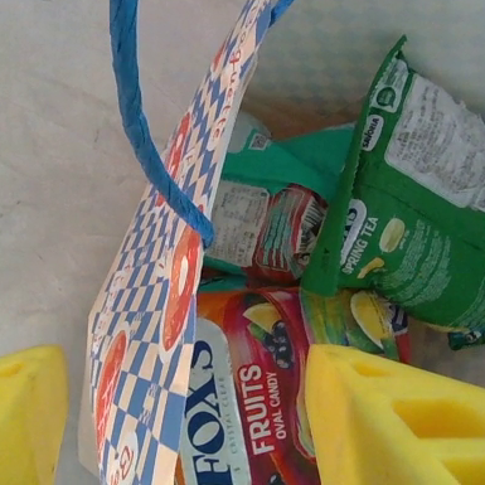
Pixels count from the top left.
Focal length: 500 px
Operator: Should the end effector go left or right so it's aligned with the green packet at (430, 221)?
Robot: right
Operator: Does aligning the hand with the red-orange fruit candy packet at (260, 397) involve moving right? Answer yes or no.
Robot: yes
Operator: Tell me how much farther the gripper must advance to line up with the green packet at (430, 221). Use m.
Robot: 0.153 m
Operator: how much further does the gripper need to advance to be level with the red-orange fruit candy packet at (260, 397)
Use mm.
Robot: 110 mm
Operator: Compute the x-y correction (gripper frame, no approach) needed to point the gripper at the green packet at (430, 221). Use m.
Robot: 0.128 m to the right, then 0.057 m down
